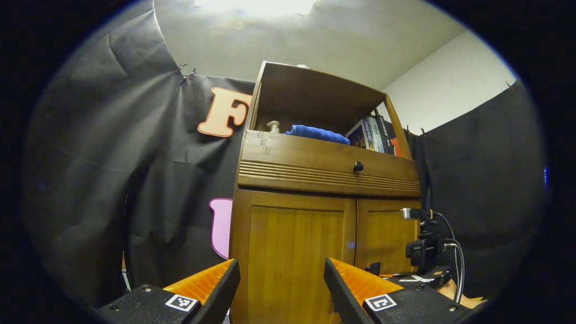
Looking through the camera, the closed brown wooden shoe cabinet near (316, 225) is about 33.5cm away.
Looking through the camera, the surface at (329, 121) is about 87.1cm away.
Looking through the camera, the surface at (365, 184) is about 39.8cm away.
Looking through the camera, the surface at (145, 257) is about 36.6cm away.
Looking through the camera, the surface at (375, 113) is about 74.4cm away.
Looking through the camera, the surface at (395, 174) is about 44.1cm away.
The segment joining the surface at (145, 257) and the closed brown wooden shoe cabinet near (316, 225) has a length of 59.7cm.
